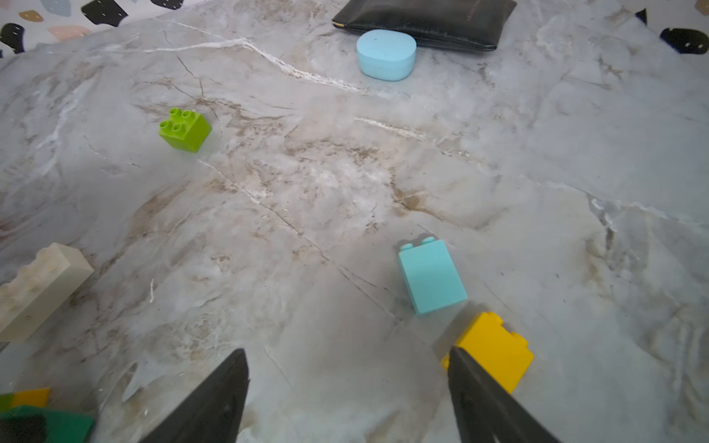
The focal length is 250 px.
<question>At what distance from the camera does the yellow brick near (495, 353) appear?</question>
<answer>Approx. 140 mm.</answer>
<question>At what distance from the camera does the light blue brick near (431, 276) appear?</question>
<answer>Approx. 161 mm.</answer>
<question>Looking at the image, is the light blue brick near (431, 276) situated on the gripper's left or right?</question>
<answer>Right.</answer>
<question>From the wrist camera, does the yellow brick near (495, 353) show up left or right of the gripper?</question>
<answer>Right.</answer>
